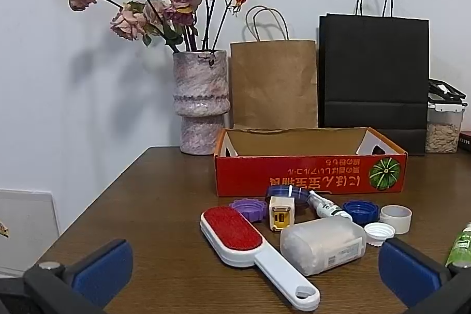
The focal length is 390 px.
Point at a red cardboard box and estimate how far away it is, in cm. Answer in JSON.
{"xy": [323, 159], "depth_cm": 61.6}
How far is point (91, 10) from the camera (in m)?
0.911
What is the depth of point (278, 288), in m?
0.363
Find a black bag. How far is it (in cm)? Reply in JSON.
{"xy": [372, 59], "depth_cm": 82.8}
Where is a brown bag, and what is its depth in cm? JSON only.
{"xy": [271, 73], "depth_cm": 88.7}
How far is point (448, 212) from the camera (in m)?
0.548
